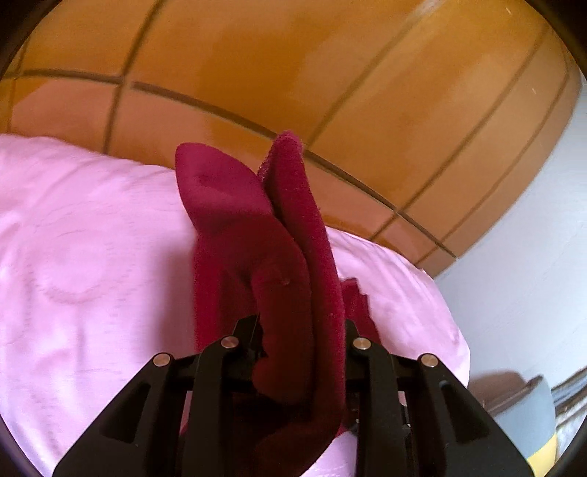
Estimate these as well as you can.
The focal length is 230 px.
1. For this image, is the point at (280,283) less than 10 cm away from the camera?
yep
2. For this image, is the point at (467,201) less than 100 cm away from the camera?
yep
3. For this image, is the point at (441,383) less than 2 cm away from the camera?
nope
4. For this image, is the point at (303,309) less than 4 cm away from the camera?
nope
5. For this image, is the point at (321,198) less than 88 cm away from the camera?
yep
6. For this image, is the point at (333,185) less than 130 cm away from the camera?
yep
